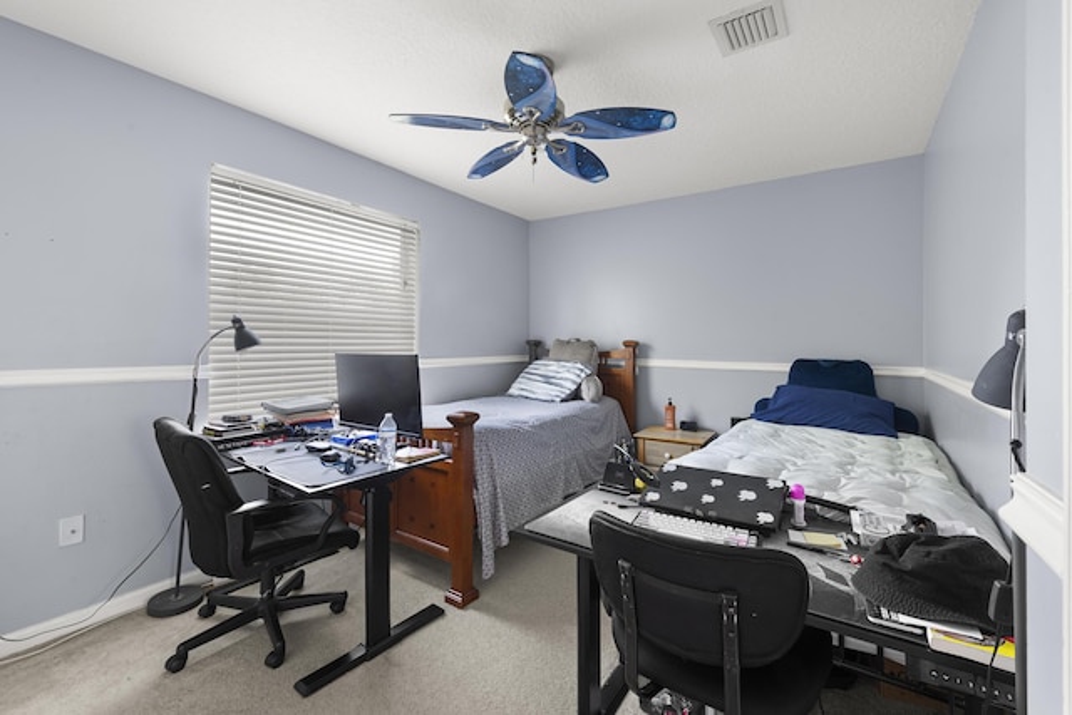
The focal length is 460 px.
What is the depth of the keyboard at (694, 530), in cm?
125.7
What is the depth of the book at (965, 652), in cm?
80.6
